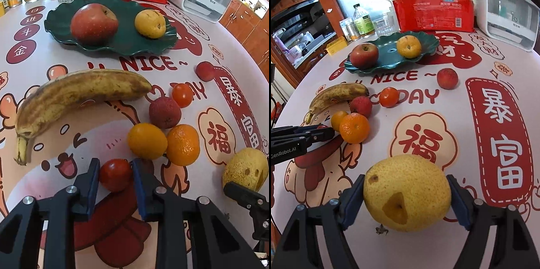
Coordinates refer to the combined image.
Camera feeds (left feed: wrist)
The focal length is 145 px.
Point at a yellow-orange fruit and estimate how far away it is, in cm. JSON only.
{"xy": [147, 140], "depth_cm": 11.6}
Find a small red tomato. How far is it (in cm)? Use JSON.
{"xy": [115, 175], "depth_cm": 10.6}
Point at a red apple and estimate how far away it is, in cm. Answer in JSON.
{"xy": [94, 23], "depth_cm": 14.2}
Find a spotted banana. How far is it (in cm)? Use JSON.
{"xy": [76, 96], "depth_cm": 12.3}
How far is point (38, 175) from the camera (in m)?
0.117
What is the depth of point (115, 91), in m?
0.134
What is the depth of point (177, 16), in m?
0.322
